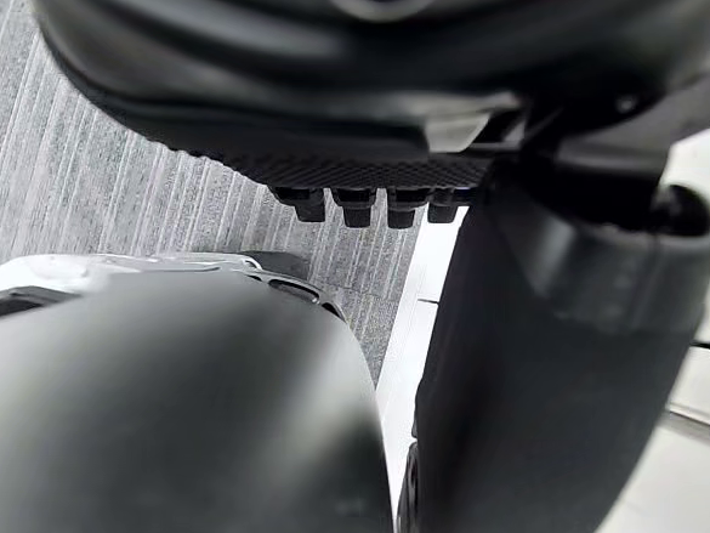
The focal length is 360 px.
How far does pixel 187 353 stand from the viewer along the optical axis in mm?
87

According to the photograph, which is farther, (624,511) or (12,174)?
(12,174)

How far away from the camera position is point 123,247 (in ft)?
1.950

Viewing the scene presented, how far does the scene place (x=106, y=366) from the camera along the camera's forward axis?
0.250 feet

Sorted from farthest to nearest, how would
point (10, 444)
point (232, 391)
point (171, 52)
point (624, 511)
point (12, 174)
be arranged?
point (12, 174)
point (624, 511)
point (232, 391)
point (10, 444)
point (171, 52)

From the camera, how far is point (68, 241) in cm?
58.7

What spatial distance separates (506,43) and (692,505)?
184 millimetres

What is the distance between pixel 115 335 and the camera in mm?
80

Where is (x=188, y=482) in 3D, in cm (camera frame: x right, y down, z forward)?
(-3.2, 4.2, 7.1)

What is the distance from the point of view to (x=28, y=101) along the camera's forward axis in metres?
0.581

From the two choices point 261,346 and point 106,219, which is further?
point 106,219

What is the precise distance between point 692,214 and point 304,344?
10.2cm

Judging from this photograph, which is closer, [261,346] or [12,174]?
[261,346]

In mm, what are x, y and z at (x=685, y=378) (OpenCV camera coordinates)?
(139, 47, 142)

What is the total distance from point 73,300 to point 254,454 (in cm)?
6.4

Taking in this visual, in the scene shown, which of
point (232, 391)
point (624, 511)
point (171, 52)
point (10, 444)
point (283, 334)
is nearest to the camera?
point (171, 52)

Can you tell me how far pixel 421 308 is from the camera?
1.683ft

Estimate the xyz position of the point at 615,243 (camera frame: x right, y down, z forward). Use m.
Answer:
(0.032, -0.003, 0.043)

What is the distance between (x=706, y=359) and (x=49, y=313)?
0.220 metres

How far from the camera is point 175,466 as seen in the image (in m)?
0.073

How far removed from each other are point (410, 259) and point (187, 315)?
56.1 cm

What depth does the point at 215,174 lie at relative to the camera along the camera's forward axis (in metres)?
0.608
